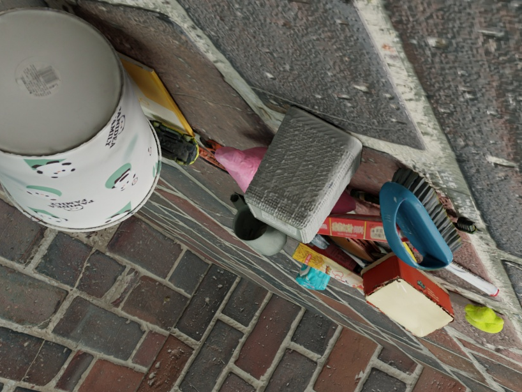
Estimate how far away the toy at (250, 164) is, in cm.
78.0
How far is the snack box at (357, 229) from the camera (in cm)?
76.8
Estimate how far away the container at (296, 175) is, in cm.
64.7
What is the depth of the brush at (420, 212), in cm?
65.7
